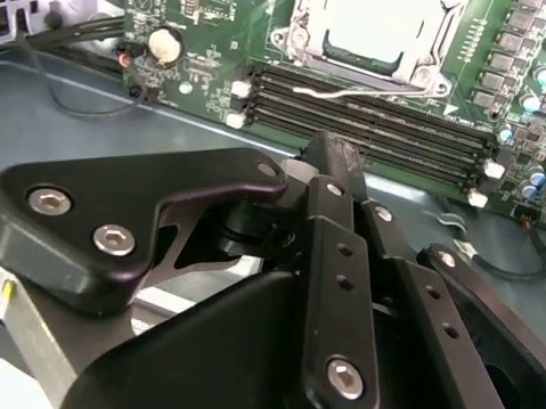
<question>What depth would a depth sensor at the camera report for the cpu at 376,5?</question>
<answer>22.3 cm</answer>
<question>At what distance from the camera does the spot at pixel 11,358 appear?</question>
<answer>8.5 cm</answer>
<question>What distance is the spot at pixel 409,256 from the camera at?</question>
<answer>11.3 cm</answer>
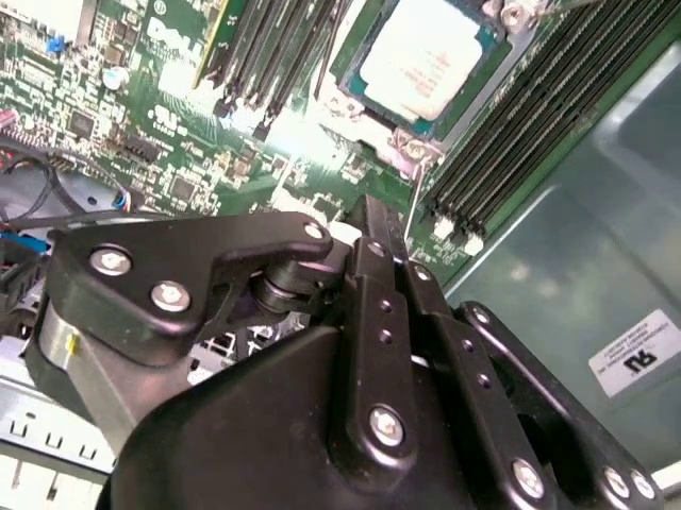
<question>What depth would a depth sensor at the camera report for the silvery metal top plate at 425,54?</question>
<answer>18.5 cm</answer>
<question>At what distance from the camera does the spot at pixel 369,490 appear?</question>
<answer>6.1 cm</answer>
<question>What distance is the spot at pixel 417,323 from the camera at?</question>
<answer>10.9 cm</answer>
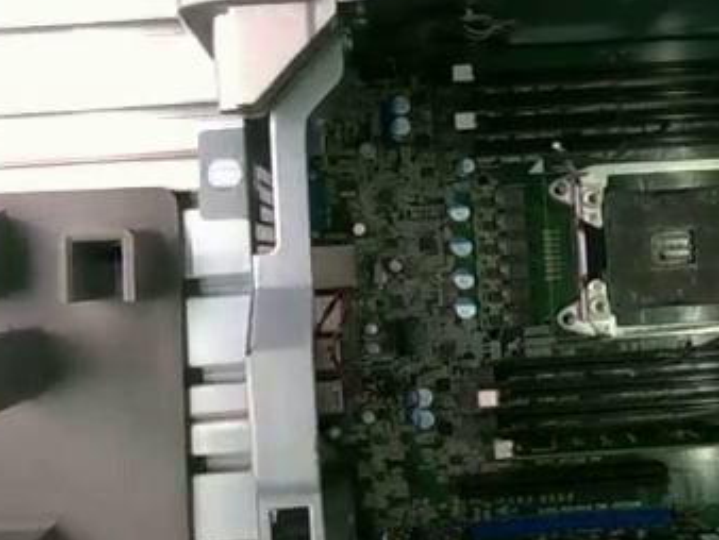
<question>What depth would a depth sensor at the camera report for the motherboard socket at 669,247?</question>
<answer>36.1 cm</answer>
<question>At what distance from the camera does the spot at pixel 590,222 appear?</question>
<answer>36.2 cm</answer>
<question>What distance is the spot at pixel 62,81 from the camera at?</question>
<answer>38.0 cm</answer>
